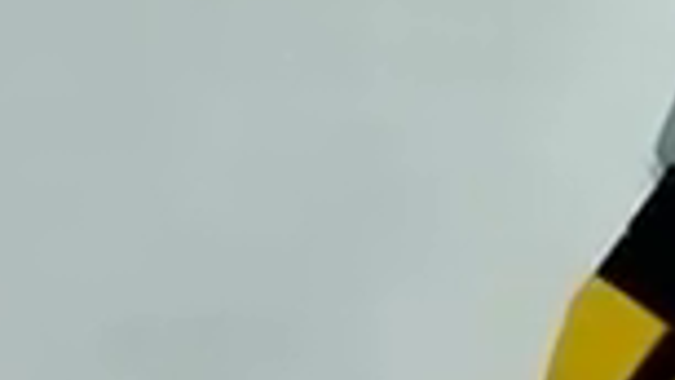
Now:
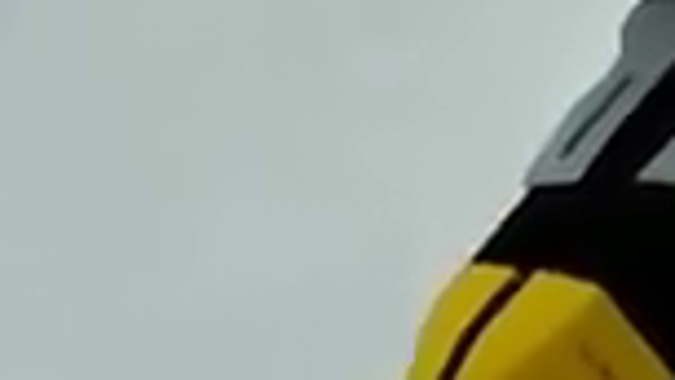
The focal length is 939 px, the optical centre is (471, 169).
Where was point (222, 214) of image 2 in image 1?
[244, 73]
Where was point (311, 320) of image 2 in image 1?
[349, 205]
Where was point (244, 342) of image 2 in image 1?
[263, 230]
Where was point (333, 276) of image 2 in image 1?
[379, 151]
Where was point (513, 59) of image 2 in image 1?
out of view
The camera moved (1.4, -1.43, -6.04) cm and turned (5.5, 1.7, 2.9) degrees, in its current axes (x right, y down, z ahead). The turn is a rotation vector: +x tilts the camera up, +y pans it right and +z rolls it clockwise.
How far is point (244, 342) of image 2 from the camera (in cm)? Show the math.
Match in image 1: (263, 230)
Lens distortion: too large to triangulate
Estimated depth ≈ 26.8 cm
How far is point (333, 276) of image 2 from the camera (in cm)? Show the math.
Match in image 1: (379, 151)
Lens distortion: small
With the camera's turn undone = (379, 151) rotated by (-5.5, -1.7, -2.9) degrees = (352, 247)
Shift in y = 247 - 276 = -29 px
Pixels from centre = 247 - 169 = 78 px
Depth = (focal length * move down - pixels from centre * move ahead) / shift = (939 * (-1.43) - 78 * (-6.04)) / (-29) = (-1342.77 - (-471.12)) / (-29) = -871.65 / (-29) = 30.1 cm
